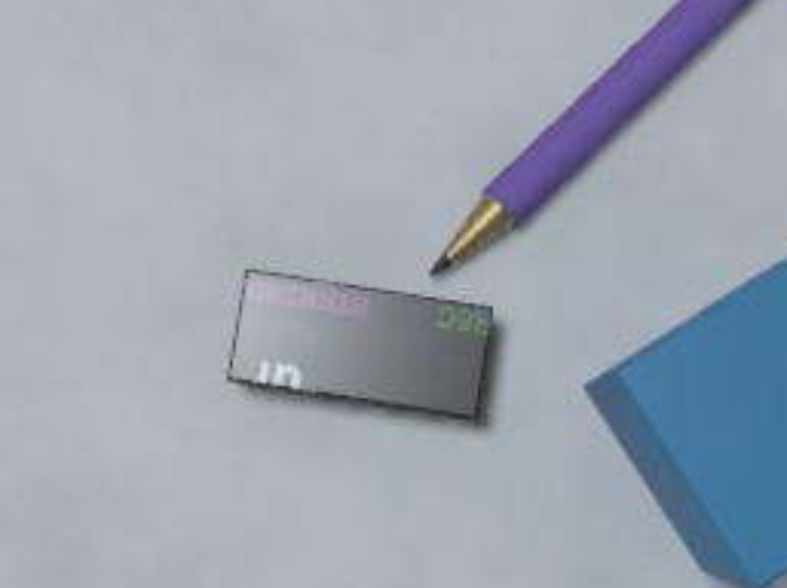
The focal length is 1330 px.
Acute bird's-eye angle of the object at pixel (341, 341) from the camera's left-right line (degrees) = 9 deg
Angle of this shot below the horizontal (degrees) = 83 deg
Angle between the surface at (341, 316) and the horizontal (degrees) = 0 deg
